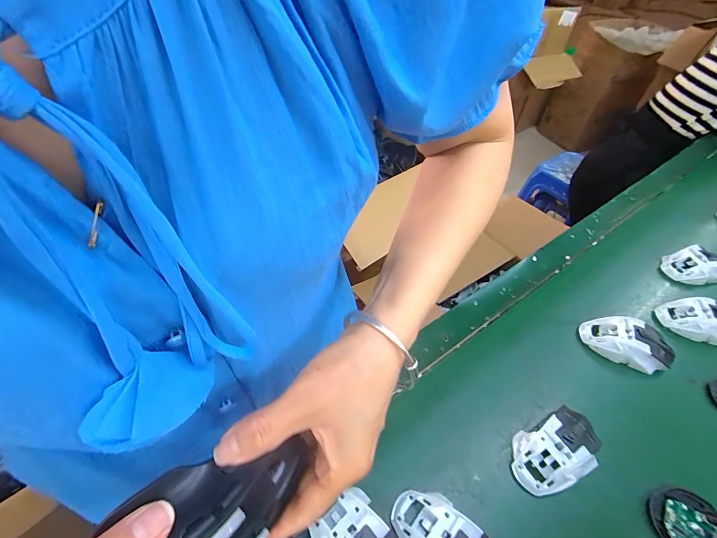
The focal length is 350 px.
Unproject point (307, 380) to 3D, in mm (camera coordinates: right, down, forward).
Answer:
(-27, 60, 188)

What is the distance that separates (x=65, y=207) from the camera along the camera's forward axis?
0.119m

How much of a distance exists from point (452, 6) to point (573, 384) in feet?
1.595

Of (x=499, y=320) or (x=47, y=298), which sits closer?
(x=47, y=298)

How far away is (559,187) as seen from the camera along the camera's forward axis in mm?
1350

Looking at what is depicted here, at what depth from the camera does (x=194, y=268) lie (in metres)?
0.142

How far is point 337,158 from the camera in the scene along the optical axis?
0.483 feet

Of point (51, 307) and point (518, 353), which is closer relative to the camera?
point (51, 307)

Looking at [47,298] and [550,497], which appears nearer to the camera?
[47,298]

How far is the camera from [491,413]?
435 millimetres

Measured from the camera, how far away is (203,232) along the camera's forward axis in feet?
0.450

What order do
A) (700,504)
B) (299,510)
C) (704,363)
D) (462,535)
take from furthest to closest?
(704,363) > (700,504) > (462,535) > (299,510)

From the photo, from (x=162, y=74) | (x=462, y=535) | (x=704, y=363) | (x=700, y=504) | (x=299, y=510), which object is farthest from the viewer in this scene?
(x=704, y=363)

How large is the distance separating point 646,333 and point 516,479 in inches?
11.10

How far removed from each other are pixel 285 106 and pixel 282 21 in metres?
0.027

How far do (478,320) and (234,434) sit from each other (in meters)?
0.424

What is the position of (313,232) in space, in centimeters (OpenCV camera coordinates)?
(-2.0, -1.7, 15.7)

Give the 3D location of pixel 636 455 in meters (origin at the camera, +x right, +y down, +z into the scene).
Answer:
(0.329, 0.221, 0.415)

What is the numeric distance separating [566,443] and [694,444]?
0.633 ft

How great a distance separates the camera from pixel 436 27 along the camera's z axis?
149 mm

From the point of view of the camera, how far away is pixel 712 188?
0.802 m

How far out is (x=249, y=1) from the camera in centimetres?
11.5

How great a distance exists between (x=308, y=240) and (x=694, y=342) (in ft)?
2.095
